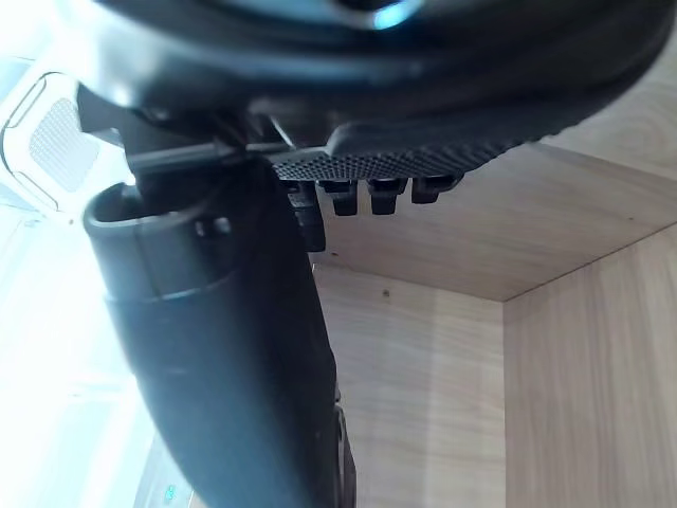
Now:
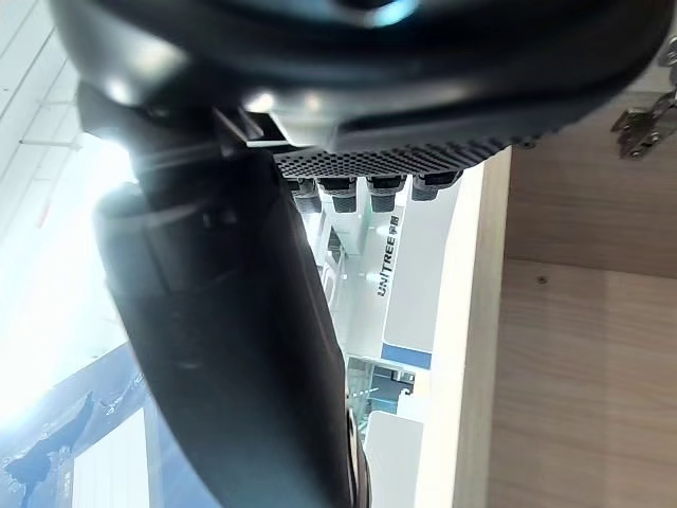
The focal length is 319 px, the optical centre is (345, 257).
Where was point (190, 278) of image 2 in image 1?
on the gripper
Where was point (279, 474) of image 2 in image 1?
moved
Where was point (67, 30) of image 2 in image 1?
moved
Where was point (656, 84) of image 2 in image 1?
hidden
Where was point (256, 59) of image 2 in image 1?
on the gripper
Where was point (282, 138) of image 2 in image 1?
on the gripper
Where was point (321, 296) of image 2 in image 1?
on the gripper
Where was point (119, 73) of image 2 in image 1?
on the gripper
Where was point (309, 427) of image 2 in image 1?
on the gripper
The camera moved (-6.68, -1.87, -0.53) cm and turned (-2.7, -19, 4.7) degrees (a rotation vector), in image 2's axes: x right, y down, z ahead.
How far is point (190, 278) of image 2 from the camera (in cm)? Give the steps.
In image 1: it moves with the camera, so can't triangulate
Estimated depth ≈ 4.7 cm
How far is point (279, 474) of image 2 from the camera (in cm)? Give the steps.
In image 1: it moved, so can't triangulate
Estimated depth ≈ 6.0 cm
